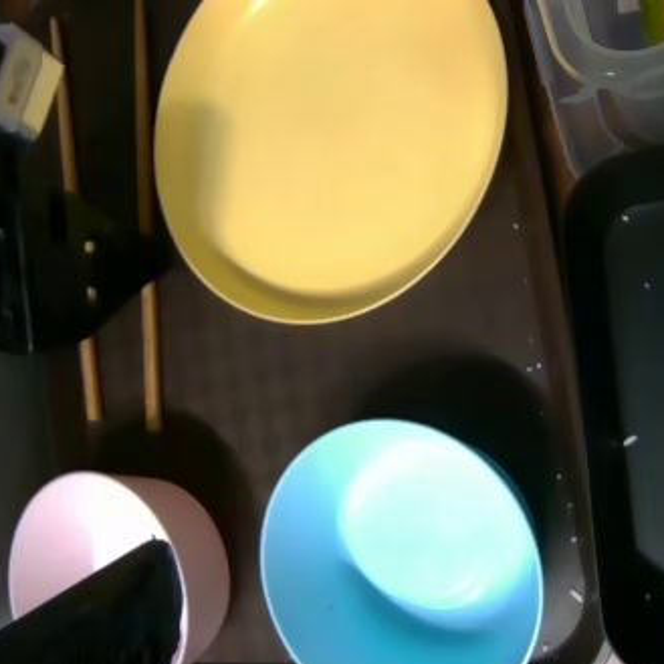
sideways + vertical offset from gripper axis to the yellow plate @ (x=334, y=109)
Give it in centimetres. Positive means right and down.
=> [-4.5, -5.0]
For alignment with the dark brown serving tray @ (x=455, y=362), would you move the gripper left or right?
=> right
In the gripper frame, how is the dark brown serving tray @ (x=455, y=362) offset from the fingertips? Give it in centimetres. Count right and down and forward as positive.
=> [1.3, 5.1, 19.3]
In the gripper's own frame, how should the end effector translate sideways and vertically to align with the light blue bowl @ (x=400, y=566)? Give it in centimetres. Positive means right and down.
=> [-1.2, 13.6]
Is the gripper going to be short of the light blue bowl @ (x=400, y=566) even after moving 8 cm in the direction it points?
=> Yes.
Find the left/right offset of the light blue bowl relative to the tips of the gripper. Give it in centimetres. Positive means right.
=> -1.2
